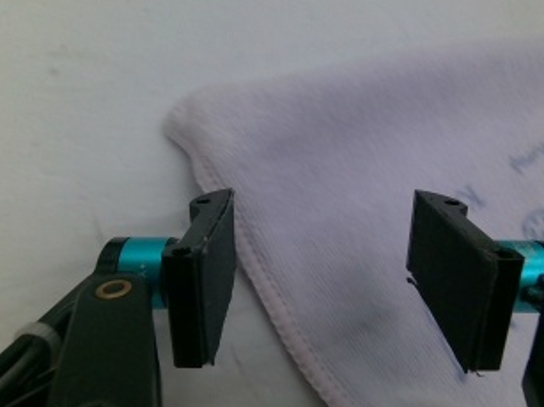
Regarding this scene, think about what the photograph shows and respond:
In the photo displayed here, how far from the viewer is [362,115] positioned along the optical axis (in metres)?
0.136

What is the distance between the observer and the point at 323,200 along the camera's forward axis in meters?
0.110

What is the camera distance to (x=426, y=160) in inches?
5.43

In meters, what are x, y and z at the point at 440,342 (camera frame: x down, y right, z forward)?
(0.034, 0.042, 0.093)

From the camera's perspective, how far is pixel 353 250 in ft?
0.335

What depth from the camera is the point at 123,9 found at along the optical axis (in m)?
0.151

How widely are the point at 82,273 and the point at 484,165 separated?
14.5 cm

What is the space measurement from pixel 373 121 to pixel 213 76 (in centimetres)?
6.1

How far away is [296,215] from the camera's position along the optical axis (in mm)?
104

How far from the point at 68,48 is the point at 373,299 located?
0.131m

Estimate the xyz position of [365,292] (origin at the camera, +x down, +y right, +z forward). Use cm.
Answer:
(2.3, 2.4, 9.7)

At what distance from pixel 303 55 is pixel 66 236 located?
113 mm

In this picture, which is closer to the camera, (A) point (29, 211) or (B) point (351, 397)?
(B) point (351, 397)

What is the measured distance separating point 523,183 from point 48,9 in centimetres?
19.3

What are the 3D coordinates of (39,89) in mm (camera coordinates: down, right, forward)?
(-37, -75, 126)

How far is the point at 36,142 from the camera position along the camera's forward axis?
0.383 ft

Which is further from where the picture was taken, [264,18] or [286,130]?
[264,18]

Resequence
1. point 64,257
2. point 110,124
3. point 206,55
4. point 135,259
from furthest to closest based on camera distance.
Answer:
1. point 206,55
2. point 110,124
3. point 64,257
4. point 135,259

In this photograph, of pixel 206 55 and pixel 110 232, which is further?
pixel 206 55

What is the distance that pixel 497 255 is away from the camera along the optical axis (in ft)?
0.221

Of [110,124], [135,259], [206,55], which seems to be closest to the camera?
[135,259]

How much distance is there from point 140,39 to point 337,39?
0.083 m

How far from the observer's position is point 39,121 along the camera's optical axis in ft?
0.395
